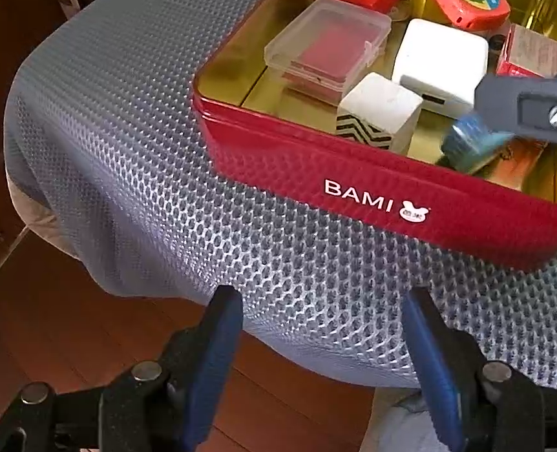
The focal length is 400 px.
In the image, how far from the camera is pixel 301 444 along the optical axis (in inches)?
24.08

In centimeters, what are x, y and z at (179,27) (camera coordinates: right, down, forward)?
(-7.0, -13.1, 23.8)

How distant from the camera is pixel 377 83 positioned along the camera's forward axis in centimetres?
16.9

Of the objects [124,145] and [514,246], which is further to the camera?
[124,145]

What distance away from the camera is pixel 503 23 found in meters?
0.194

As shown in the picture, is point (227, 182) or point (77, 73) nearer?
point (227, 182)

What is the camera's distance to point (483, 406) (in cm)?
6.7

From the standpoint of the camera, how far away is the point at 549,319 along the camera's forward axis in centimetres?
14.0

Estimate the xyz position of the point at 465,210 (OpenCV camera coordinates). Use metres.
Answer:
(0.069, -0.005, 0.136)

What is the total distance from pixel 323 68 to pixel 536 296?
0.152 m

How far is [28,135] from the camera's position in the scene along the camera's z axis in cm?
25.7

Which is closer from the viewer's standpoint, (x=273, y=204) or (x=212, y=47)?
(x=273, y=204)

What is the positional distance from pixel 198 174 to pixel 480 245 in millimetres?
132

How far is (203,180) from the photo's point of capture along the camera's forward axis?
184 millimetres

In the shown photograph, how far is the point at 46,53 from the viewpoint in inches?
9.92

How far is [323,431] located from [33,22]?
34.04 inches

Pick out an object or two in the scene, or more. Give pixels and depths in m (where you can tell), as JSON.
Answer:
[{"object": "red BAMI tin", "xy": [393, 188], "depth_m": 0.143}, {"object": "case", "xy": [470, 140]}]

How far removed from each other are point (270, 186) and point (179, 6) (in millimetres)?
174
